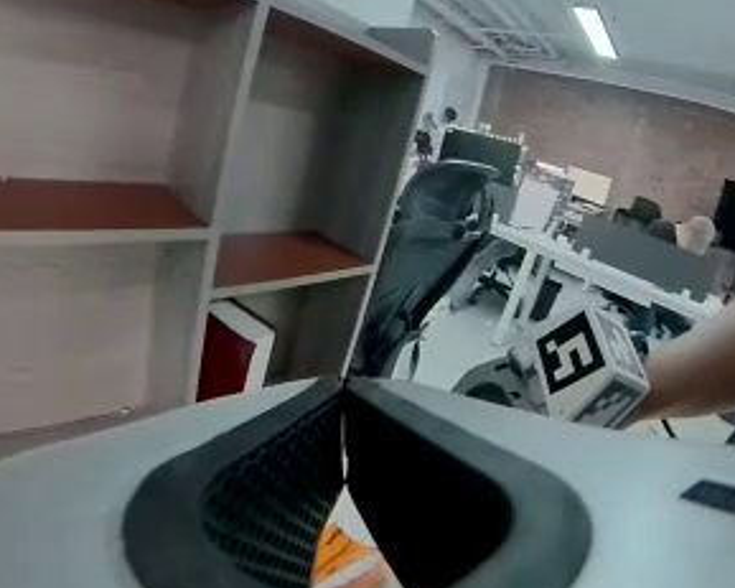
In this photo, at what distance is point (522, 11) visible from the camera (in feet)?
10.703

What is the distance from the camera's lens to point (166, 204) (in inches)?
13.55

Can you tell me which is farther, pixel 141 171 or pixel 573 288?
pixel 573 288

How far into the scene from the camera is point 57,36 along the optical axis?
0.235 metres

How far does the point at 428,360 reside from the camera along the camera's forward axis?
7.642ft

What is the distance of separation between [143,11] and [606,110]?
5.090 meters

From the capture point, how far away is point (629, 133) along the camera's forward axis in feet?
12.495

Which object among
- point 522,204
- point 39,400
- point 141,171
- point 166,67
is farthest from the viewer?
point 522,204

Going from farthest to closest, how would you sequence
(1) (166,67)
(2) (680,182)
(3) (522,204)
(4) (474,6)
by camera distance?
(2) (680,182) > (4) (474,6) > (3) (522,204) > (1) (166,67)

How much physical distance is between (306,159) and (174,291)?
0.265m

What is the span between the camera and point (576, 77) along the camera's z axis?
12.833 feet

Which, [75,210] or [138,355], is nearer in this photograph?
[75,210]

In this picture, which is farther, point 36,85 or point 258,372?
point 258,372

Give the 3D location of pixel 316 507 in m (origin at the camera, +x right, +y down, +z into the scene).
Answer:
(-0.013, 0.062, 0.109)

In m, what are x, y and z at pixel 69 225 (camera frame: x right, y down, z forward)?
(-0.230, -0.041, 0.247)

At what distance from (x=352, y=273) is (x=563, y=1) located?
12.501ft

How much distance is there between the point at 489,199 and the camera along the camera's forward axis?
0.914 meters

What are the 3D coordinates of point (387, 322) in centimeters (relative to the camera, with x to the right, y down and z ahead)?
(6.1, 8.5, 117.6)

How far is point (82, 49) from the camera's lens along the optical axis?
0.844 feet

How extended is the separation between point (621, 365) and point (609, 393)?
0.022m

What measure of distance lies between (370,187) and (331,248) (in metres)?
0.107

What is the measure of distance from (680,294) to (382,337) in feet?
6.687

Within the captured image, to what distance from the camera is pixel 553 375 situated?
29.8 cm
